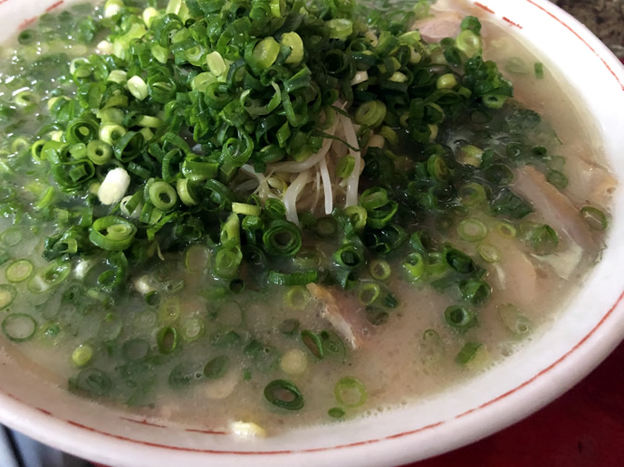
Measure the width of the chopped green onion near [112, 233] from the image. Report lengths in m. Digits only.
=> 0.011
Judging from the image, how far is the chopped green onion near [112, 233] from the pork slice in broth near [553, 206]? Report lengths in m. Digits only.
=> 0.109
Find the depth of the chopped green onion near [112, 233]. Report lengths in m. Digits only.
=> 0.167
